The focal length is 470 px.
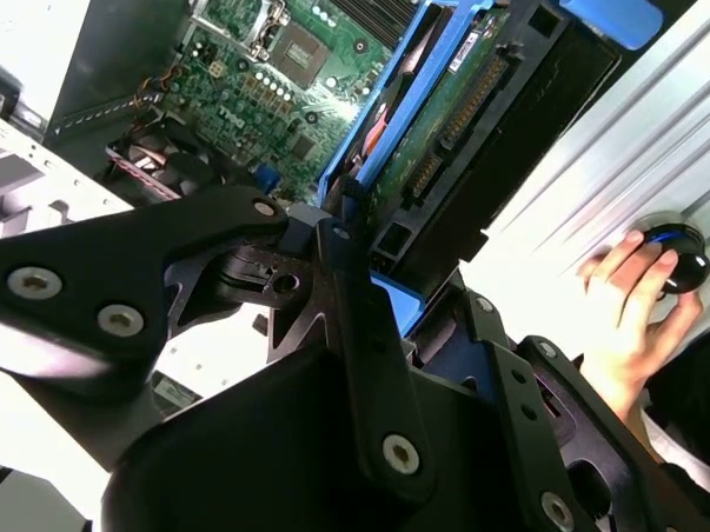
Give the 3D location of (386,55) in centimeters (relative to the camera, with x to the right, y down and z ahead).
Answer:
(2.7, -17.5, 38.4)

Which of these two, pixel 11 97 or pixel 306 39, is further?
pixel 306 39

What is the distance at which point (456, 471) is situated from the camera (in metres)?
0.076

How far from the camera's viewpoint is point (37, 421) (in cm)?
6.5

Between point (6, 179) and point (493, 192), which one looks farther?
point (6, 179)

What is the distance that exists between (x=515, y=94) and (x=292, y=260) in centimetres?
6.6

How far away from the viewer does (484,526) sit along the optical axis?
0.227 feet

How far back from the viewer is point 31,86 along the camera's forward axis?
11.64 inches

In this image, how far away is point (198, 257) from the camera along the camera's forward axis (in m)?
0.090

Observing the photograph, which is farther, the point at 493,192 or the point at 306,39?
the point at 306,39

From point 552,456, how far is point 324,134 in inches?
15.12

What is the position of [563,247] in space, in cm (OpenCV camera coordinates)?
(20.9, -1.8, 46.5)

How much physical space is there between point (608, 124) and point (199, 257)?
418mm

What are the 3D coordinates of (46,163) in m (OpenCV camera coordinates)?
(-0.204, -0.068, 0.304)

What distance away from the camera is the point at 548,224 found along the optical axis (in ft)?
1.493

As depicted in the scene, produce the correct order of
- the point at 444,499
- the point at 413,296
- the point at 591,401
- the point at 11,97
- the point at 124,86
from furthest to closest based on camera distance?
the point at 124,86 → the point at 11,97 → the point at 413,296 → the point at 591,401 → the point at 444,499

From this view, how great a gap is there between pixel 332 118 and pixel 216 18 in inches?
4.98

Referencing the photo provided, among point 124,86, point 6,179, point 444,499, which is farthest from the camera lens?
point 6,179

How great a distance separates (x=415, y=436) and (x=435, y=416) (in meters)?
0.015

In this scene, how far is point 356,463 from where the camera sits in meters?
0.063

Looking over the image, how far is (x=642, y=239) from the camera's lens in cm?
41.9

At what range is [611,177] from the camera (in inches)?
16.66

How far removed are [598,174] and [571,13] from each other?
0.370m
